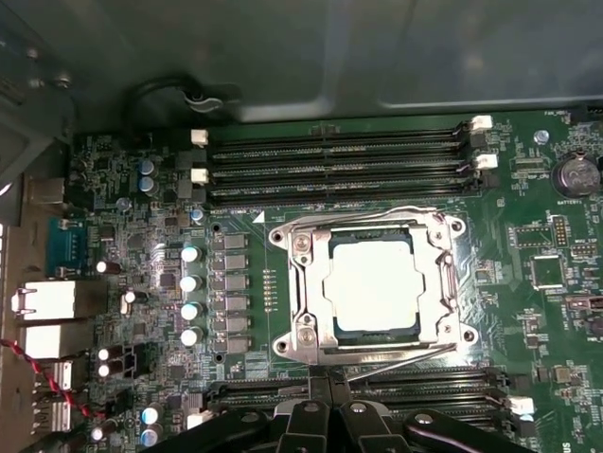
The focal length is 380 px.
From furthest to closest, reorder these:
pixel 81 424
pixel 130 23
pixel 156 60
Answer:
pixel 81 424, pixel 156 60, pixel 130 23

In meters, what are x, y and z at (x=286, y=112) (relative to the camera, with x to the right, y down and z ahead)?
(-0.008, -0.062, 0.204)

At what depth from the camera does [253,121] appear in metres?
0.209

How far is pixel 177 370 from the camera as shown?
187mm

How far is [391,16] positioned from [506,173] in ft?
0.373

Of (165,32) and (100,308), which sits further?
(100,308)

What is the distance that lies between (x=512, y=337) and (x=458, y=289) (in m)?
0.036

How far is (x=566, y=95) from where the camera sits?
0.198m

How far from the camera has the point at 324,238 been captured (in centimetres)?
19.1

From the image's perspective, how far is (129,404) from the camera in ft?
0.605

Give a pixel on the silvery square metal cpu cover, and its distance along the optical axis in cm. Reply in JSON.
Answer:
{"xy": [373, 283], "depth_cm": 18.5}

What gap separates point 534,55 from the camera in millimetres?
161

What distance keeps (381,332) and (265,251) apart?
0.233ft

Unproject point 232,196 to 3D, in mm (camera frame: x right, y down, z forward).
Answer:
(-36, -16, 198)

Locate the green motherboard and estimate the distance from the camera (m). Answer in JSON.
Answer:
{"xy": [528, 235], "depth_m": 0.196}

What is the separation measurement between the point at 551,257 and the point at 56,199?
0.249 metres

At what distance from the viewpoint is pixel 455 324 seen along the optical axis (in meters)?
0.185

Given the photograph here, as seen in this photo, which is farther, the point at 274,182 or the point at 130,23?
the point at 274,182

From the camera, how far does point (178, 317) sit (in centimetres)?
19.1
